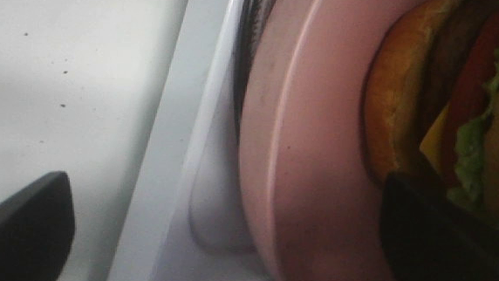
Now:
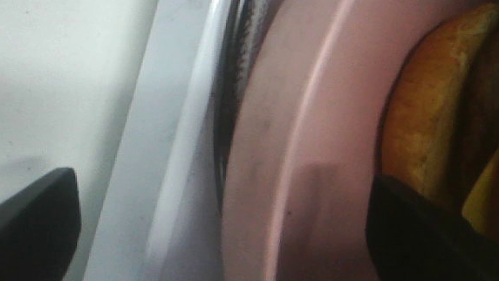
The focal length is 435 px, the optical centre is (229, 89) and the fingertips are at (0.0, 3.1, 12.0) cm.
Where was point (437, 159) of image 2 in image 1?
[405, 110]
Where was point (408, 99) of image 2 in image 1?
[384, 64]
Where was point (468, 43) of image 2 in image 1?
[433, 19]
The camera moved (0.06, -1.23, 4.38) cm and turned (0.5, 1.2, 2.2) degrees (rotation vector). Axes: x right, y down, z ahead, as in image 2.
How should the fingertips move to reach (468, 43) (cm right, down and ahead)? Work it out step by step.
Match in image 1: (433, 19)
Lens distortion: small
Corrected for the turn = (433, 19) rotated by (-0.5, -1.2, -2.2) degrees = (419, 16)
Shift in x = 419 - 468 = -49 px
Pixels from centre = 419 - 229 = 190 px
Depth = (focal length * move right - pixels from centre * move ahead) / shift = (435 * 0.06 - 190 * 4.38) / (-49) = (26.1 - 832.2) / (-49) = -806.1 / (-49) = 16.5 cm
Right of the camera = (x - centre x) * depth / focal length = (468 - 229) * 16.5 / 435 = 9.1 cm
Down from the camera = (y - centre y) * depth / focal length = (43 - 89) * 16.5 / 435 = -1.7 cm
From the fingertips = (right, down, depth) - fingertips = (9.1, -1.7, 16.5) - (0.0, 3.1, 12.0) = (9.1, -4.8, 4.5) cm
Would closing now pinch that exact spot? no
